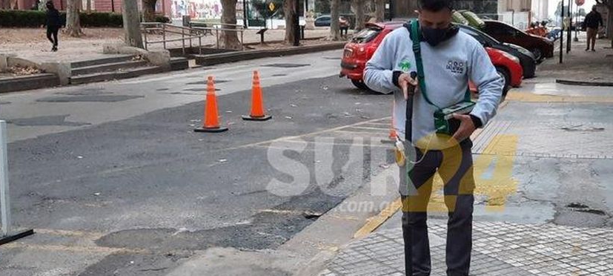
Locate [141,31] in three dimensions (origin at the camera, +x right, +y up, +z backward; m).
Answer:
(-5.62, 3.65, -29.69)

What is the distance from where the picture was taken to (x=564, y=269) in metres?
5.31

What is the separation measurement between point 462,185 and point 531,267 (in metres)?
1.20

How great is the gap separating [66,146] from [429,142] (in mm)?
7785

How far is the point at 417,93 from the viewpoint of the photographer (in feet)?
14.7

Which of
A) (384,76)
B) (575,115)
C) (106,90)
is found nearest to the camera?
(384,76)

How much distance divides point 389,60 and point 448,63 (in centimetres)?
32

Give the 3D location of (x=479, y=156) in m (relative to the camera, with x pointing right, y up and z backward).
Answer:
(2.01, -0.22, -9.56)

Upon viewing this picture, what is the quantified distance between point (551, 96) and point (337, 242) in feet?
36.0

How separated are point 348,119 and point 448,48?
9.52 metres

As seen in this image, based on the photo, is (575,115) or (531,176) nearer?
(531,176)

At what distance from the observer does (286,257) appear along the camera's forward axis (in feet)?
20.2

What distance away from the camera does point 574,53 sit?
103ft

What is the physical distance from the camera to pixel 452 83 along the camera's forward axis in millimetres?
4393

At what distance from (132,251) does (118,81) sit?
625 inches

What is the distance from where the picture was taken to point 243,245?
6543 mm

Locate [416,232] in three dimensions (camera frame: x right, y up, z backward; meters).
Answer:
(0.61, -0.53, -4.62)

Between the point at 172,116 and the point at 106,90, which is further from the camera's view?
the point at 106,90

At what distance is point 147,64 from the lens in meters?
25.0

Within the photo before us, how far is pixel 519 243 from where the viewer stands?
5.94 m

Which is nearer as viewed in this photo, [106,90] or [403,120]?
[403,120]

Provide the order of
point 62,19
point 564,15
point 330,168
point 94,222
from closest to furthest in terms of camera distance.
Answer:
point 94,222 → point 330,168 → point 564,15 → point 62,19

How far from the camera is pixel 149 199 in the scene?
8051mm
